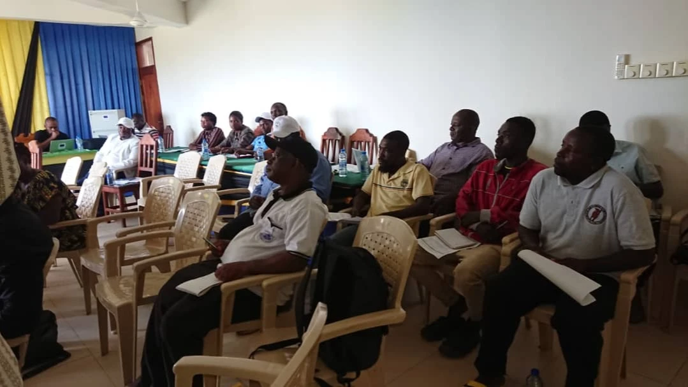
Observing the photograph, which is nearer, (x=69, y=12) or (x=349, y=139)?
(x=349, y=139)

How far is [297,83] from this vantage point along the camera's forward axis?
5168 millimetres

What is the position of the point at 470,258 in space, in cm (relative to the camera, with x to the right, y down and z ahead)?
(60, 31, 218)

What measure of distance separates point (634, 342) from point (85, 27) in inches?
312

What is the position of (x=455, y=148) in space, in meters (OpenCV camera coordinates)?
(0.78, -0.31, 3.20)

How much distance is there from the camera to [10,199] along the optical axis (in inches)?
64.1

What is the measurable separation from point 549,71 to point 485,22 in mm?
643

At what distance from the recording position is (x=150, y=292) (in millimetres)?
2018

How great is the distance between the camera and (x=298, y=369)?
0.87 metres

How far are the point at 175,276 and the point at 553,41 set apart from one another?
2.83 metres

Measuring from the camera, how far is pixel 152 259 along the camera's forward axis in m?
1.99

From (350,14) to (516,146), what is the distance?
2.70 meters

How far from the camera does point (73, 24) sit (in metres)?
6.93

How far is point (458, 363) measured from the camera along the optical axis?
2.15m

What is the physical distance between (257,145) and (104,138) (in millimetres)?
2765

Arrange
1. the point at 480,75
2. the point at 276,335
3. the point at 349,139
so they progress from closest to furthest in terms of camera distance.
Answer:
the point at 276,335 < the point at 480,75 < the point at 349,139

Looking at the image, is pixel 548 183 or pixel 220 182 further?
pixel 220 182

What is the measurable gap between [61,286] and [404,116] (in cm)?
305

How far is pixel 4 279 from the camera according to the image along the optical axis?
1726 mm

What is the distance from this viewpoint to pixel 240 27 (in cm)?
575

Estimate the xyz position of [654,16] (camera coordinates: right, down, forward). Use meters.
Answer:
(1.83, -1.04, 2.70)

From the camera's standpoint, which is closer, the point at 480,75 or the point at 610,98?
the point at 610,98

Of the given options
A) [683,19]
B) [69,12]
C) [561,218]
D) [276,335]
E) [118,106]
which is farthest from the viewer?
[118,106]
